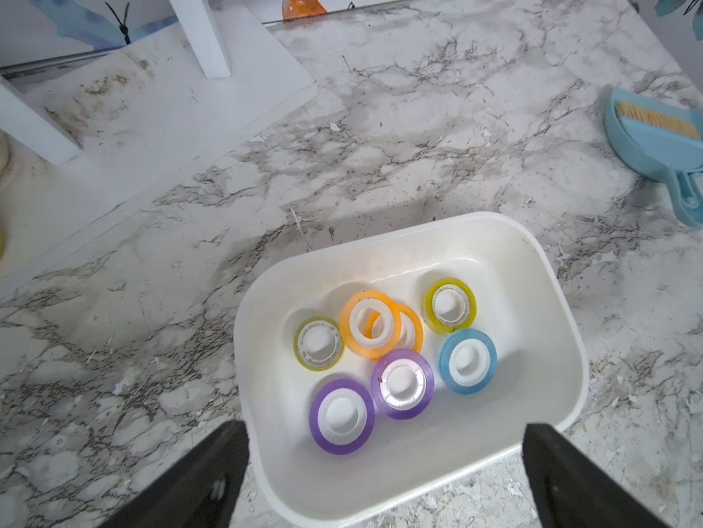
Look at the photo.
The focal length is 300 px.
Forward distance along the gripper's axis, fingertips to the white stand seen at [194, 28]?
25.4 centimetres
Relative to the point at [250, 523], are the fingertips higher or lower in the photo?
higher
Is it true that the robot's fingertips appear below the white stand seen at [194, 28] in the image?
yes
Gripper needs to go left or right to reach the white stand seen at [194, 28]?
left
